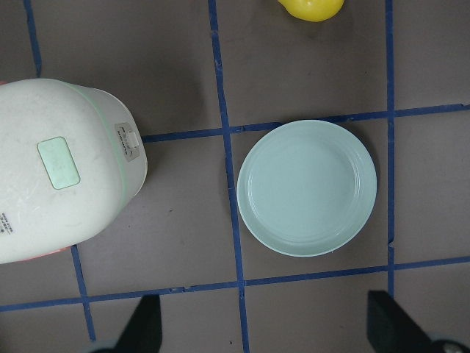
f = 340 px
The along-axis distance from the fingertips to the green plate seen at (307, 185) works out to 34.5 cm.
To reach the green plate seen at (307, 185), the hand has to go right.
